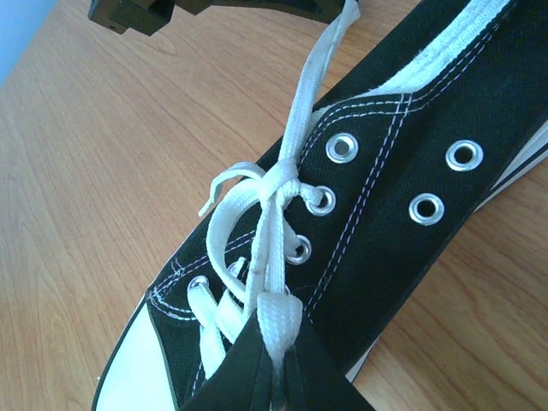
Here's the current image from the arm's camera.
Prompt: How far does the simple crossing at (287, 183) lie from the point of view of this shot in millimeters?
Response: ~98 millimeters

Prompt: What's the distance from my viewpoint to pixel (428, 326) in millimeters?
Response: ~114 millimeters

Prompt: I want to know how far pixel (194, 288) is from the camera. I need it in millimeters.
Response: ~127 millimeters

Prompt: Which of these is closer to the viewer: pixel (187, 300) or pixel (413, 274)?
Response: pixel (413, 274)

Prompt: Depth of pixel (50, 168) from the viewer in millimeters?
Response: ~300 millimeters

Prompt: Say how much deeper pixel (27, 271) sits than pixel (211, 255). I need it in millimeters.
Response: ~159 millimeters

